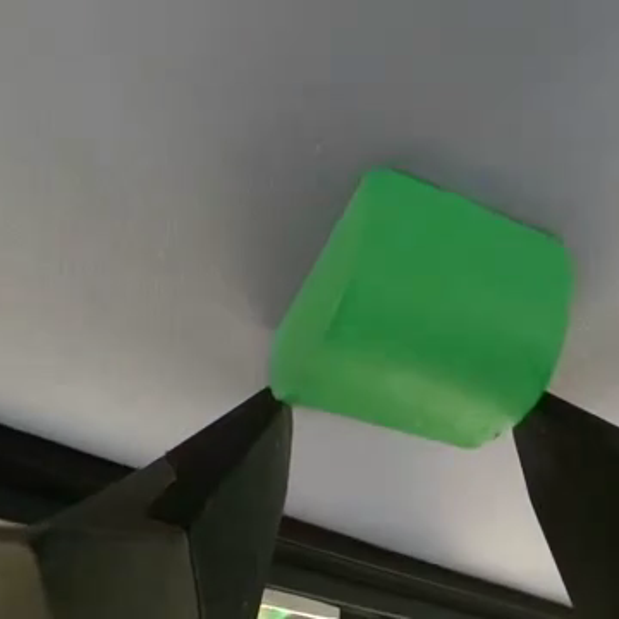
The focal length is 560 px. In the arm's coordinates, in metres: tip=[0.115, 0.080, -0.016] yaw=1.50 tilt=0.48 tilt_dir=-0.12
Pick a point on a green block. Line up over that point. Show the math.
Green block: at (420, 336)
Going straight down, the gripper lands at: (413, 403)
Gap right in the picture ≈ -0.002 m
Gap up in the picture ≈ 0.037 m
Picture right, in the arm's axes = (cos(yaw), sin(yaw)) = (cos(1.50), sin(1.50)) = (0.071, 0.997)
Picture up, in the arm's axes = (-sin(yaw), cos(yaw)) = (-0.997, 0.071)
Move = gap right · picture right + gap up · picture up = -0.002 · (0.071, 0.997) + 0.037 · (-0.997, 0.071) = (-0.037, 0.001) m
New position = tip + move = (0.115, 0.080) + (-0.037, 0.001) = (0.078, 0.081) m
Length of the move = √((-0.037)² + 0.001²) = 0.037 m
Lined up before moving (within 0.02 m)? 0.037 ≥ 0.02, so no
